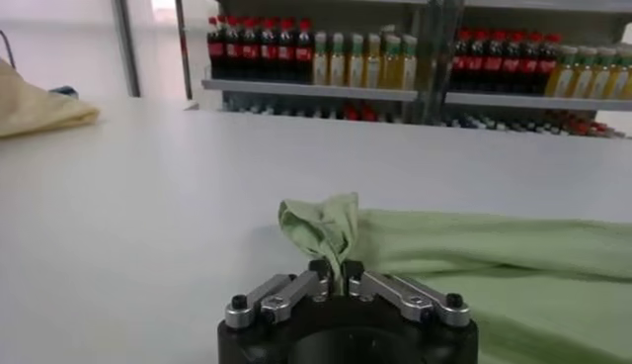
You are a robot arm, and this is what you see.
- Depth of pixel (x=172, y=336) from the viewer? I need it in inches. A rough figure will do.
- Roughly 7 in
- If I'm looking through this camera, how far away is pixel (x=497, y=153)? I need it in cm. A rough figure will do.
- Roughly 48 cm
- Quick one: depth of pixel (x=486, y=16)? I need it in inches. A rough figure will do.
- Roughly 58 in
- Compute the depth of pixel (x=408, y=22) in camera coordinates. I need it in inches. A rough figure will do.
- Roughly 59 in
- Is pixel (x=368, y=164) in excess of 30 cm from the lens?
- Yes
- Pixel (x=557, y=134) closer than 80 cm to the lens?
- No
